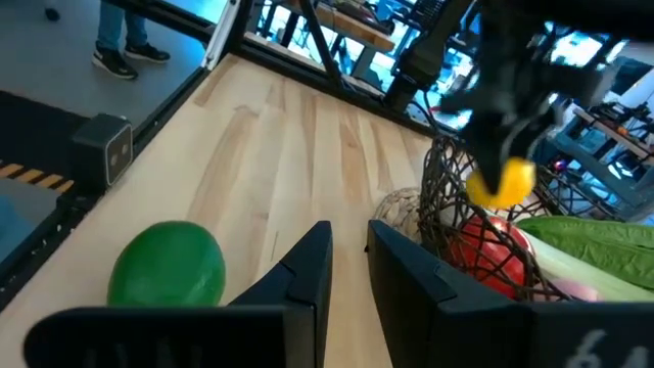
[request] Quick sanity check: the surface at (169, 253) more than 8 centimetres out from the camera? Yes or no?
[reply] yes
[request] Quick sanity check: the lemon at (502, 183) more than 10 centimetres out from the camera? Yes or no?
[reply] yes
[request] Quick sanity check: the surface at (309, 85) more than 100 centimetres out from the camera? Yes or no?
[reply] no
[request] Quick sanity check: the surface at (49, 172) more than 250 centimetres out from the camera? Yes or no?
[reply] no
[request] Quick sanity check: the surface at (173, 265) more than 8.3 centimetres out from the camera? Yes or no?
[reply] yes
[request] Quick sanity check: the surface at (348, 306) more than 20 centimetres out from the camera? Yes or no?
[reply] yes
